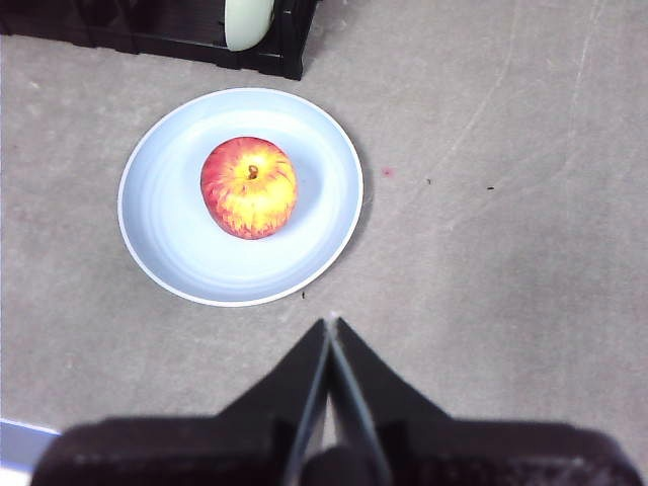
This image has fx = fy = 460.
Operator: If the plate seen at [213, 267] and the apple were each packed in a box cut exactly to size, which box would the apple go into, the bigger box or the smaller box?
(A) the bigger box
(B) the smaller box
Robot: B
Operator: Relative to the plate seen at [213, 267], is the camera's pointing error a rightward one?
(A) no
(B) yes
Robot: B
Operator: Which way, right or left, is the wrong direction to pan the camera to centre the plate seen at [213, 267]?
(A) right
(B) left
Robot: A
